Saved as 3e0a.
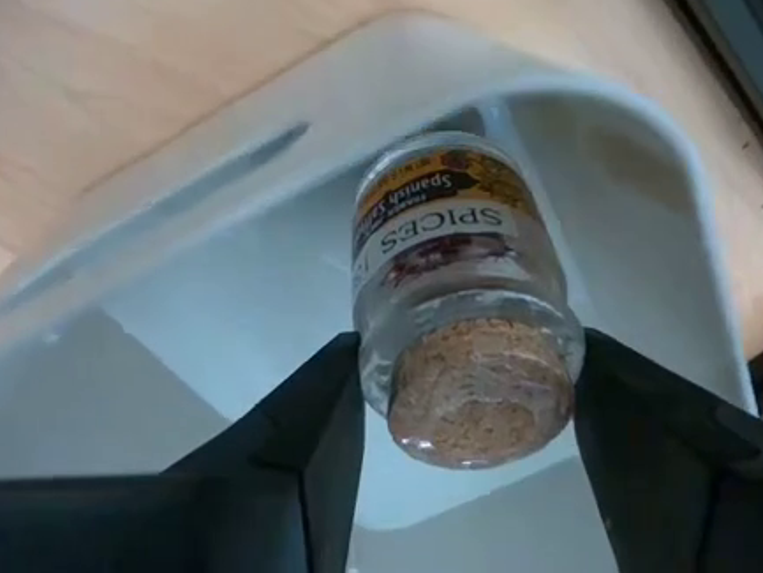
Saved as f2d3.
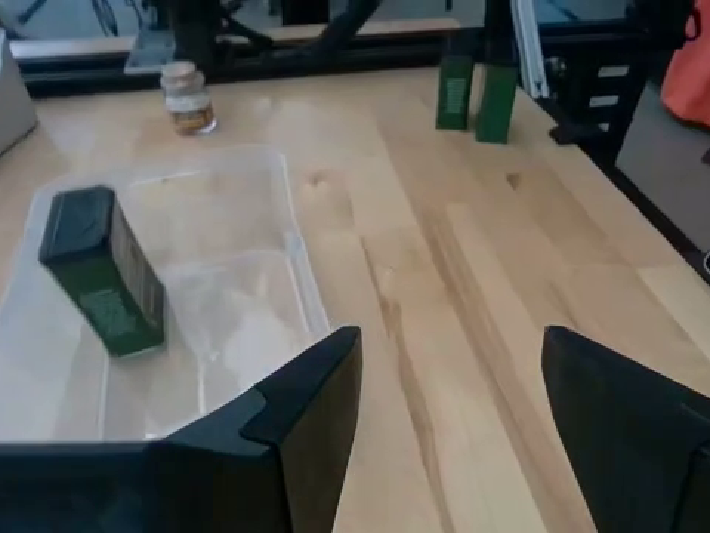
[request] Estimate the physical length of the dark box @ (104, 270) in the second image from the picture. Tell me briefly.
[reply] I'd guess 9.6 centimetres.
